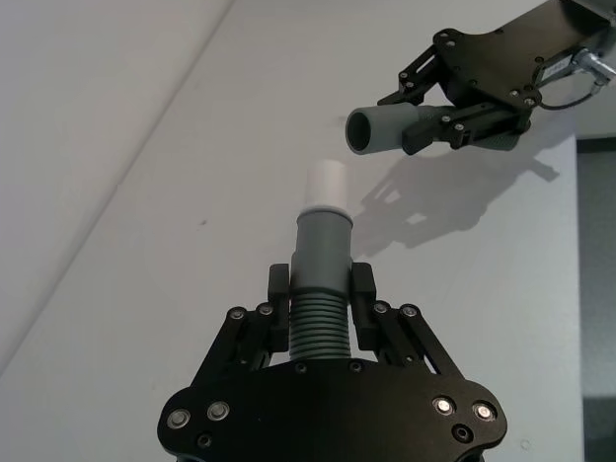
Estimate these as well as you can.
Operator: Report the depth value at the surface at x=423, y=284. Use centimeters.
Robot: 26.7 centimeters.
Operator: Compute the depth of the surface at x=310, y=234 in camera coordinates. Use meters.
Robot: 0.165 meters.
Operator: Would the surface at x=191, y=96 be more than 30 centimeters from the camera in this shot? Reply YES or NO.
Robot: YES.
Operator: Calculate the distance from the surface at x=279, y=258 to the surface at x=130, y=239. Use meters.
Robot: 0.177 meters.
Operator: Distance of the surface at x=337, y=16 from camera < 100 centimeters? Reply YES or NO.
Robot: YES.
